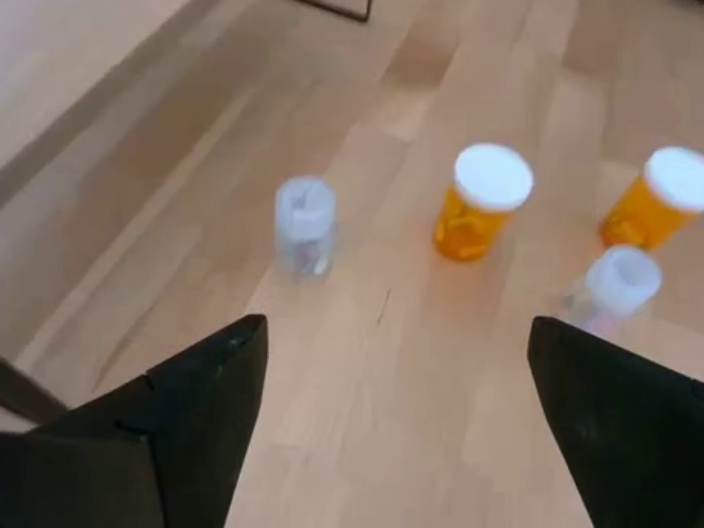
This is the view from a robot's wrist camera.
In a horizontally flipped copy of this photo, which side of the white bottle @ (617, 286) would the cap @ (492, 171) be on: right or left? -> Right.
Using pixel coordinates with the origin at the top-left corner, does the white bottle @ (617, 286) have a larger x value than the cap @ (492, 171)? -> Yes.
